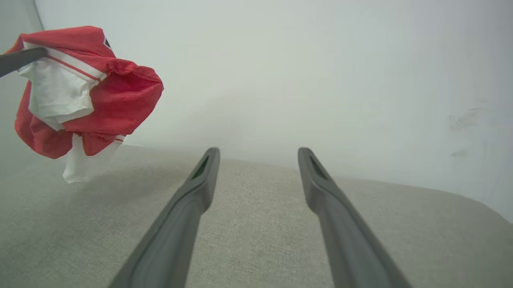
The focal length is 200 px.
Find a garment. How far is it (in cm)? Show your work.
Position in the image: (91, 95)
Edge pixels: (81, 26), (93, 155)
Size in the image = √((93 - 81)² + (155 - 26)²) = 130 px
Actual size ≈ 17.5 cm
Depth = focal length × actual size / size in the image = 200 × 17.5 / 130 = 26.9 cm
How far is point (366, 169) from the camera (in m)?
0.590
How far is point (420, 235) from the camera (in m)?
0.290
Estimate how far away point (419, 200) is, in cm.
36.8
